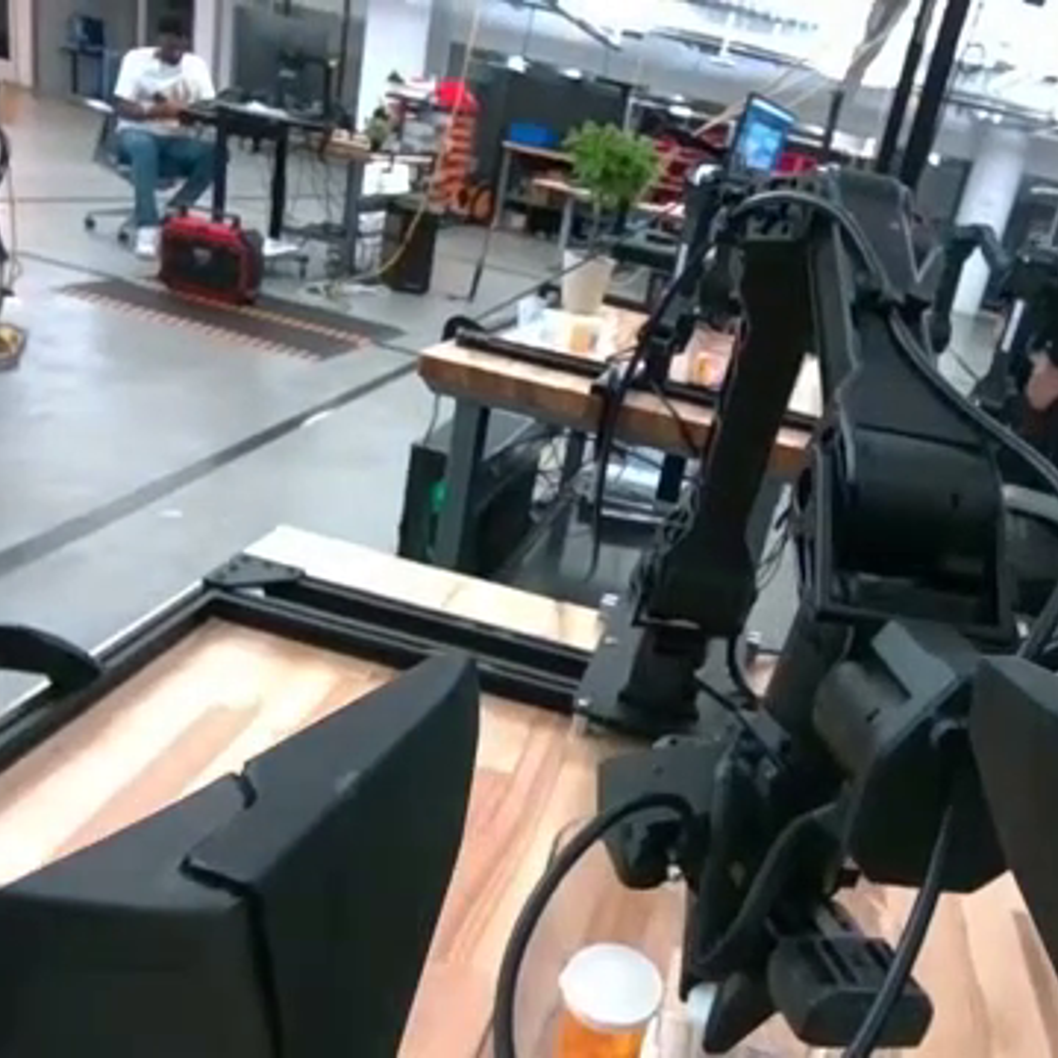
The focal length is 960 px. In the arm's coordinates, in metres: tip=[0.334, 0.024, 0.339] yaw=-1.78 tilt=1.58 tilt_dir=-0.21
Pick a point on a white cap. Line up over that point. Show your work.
White cap: at (609, 983)
Spot straight below the gripper: below the picture
Gap right in the picture: about 0.023 m
Gap up in the picture: about 0.236 m
Picture right, in the arm's axes = (cos(yaw), sin(yaw)) = (cos(-1.78), sin(-1.78)) = (-0.208, -0.978)
Picture up, in the arm's axes = (-sin(yaw), cos(yaw)) = (0.978, -0.208)
Move = gap right * picture right + gap up * picture up = 0.023 * (-0.208, -0.978) + 0.236 * (0.978, -0.208) = (0.226, -0.072) m
New position = tip + move = (0.334, 0.024) + (0.226, -0.072) = (0.560, -0.048) m
Length of the move = sqrt(0.226^2 + (-0.072)^2) = 0.237 m
Lined up to begin with (within 0.02 m)? 0.237 >= 0.02, so no
